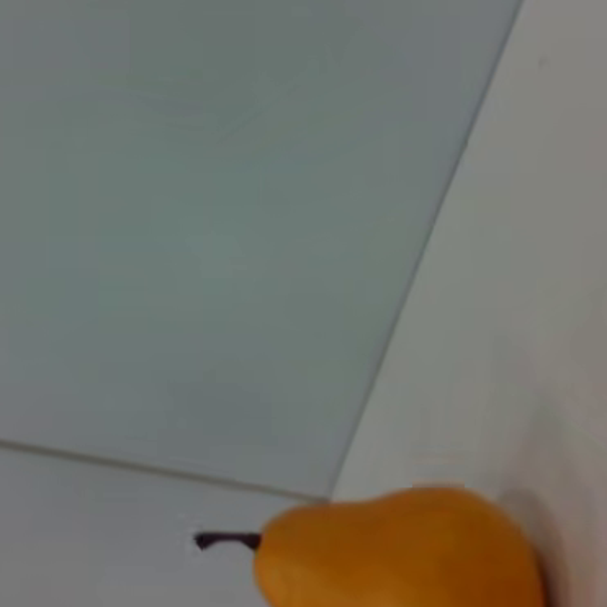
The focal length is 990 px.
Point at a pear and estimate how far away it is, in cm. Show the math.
Pixel: (400, 566)
Edges: (254, 566), (542, 566)
Size in pixels = 542 - 254 = 288 px
Actual size ~ 8.3 cm
Distance = focal length * actual size / size in pixels = 990 * 8.3 / 288 = 28.5 cm
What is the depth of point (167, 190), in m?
0.43
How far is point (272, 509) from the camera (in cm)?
52.1
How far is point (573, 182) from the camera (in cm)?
31.8
